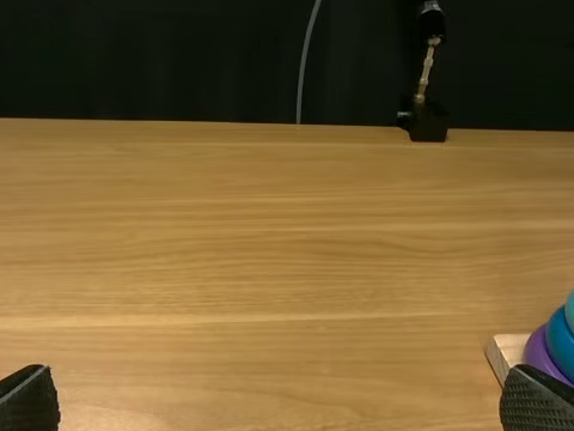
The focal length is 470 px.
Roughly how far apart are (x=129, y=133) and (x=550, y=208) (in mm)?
468

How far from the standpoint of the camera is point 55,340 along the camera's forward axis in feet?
0.930

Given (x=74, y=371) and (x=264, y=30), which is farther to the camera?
(x=264, y=30)

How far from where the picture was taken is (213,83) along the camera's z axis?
652 millimetres

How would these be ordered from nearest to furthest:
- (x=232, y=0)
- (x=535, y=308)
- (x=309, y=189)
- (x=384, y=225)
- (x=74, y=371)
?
(x=74, y=371), (x=535, y=308), (x=384, y=225), (x=309, y=189), (x=232, y=0)

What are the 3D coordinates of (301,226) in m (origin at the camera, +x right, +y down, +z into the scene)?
(0.013, 0.010, 0.414)

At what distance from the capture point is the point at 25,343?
0.917 ft

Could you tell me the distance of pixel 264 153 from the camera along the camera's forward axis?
1.751 feet

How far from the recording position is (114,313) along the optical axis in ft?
1.009

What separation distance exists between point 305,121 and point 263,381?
487 millimetres

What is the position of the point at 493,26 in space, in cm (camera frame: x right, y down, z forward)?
(29.5, -26.9, 68.4)

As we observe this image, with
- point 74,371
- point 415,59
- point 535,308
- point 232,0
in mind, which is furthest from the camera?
point 415,59

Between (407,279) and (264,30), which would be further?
(264,30)

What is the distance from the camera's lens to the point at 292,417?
252 millimetres

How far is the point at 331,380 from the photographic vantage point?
0.906ft

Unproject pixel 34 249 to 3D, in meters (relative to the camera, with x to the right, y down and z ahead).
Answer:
(-0.198, 0.027, 0.358)

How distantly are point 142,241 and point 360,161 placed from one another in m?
0.269

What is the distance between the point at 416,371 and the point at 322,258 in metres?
0.122

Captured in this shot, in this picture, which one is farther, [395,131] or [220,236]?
[395,131]

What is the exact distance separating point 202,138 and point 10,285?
0.293 meters

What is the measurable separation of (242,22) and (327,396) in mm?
507

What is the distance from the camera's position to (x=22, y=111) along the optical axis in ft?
2.093

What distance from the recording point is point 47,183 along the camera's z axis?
17.42 inches
